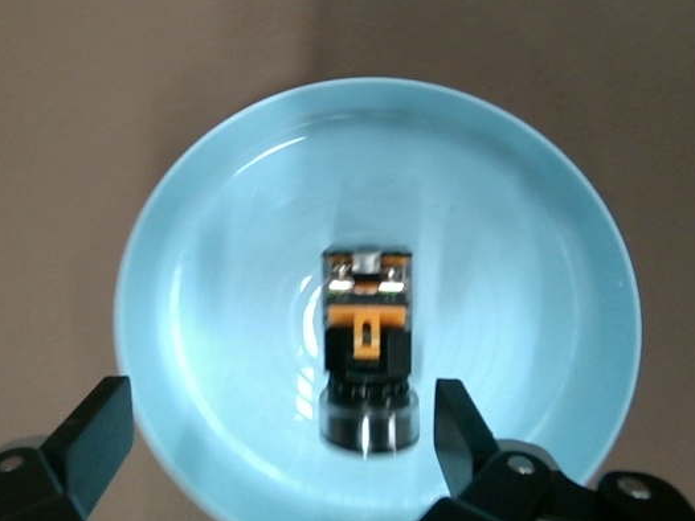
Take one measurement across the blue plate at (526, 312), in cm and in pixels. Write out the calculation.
Real size ≈ 18.4 cm
Edges: (117, 301), (637, 301)
Apparent size = 637 - 117 = 520 px
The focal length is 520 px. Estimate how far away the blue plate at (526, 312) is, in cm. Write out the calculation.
Depth = focal length * real size / apparent size = 520 * 18.4 / 520 = 18.4 cm
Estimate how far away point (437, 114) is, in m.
0.17
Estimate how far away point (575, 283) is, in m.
0.18
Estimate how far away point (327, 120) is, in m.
0.18
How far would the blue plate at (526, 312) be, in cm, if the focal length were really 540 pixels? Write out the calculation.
Depth = focal length * real size / apparent size = 540 * 18.4 / 520 = 19.1 cm
